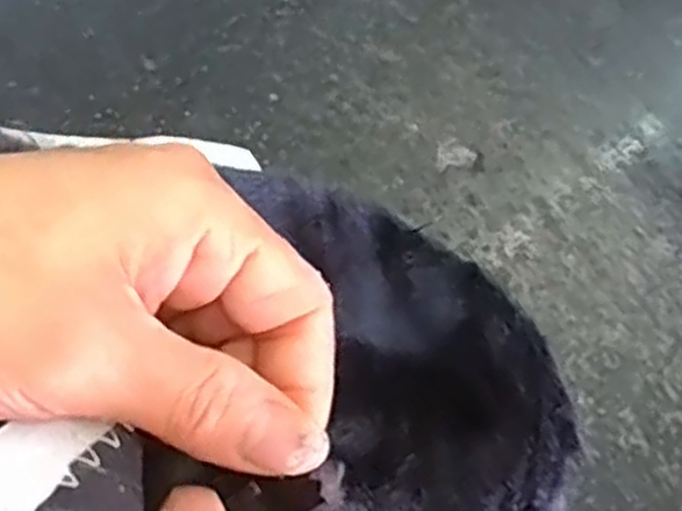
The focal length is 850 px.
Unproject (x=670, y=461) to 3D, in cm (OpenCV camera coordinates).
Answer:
(10.5, 6.6, 28.3)

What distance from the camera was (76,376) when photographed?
14.9cm

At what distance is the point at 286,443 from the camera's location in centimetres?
16.9

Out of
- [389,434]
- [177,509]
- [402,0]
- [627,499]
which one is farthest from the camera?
[402,0]

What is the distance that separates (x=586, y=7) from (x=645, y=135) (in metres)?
0.052

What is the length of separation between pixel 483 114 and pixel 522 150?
1.9 centimetres

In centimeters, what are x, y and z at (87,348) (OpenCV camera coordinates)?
(-4.5, 1.6, 14.7)

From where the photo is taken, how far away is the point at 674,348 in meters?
0.290

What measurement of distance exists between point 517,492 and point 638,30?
0.173 m

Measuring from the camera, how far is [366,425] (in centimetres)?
25.2

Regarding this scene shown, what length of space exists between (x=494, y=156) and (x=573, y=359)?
74mm

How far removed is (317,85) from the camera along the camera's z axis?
0.301 meters

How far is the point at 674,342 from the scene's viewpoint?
0.953ft

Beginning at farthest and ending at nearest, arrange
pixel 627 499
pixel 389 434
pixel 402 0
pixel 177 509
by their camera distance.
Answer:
pixel 402 0 → pixel 627 499 → pixel 389 434 → pixel 177 509

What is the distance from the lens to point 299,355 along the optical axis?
0.581ft

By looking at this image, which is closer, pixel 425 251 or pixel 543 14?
pixel 425 251

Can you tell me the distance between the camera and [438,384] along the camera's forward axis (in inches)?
10.12

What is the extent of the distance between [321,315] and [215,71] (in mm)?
153

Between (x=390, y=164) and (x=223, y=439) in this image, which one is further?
(x=390, y=164)

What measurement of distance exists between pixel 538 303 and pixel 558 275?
0.012 metres

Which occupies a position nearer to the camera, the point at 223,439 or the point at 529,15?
the point at 223,439

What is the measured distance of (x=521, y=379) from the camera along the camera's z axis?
0.837 feet

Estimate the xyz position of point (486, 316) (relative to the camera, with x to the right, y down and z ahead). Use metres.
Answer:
(0.044, 0.018, 0.264)
